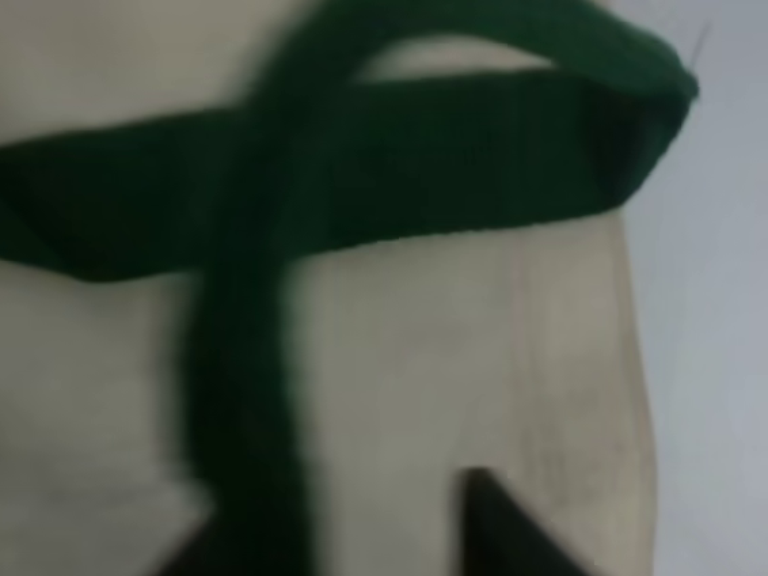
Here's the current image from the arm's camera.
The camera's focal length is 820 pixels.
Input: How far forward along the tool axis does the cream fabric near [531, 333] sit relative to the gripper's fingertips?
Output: approximately 0.134 m
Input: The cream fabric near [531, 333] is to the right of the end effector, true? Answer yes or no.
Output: yes
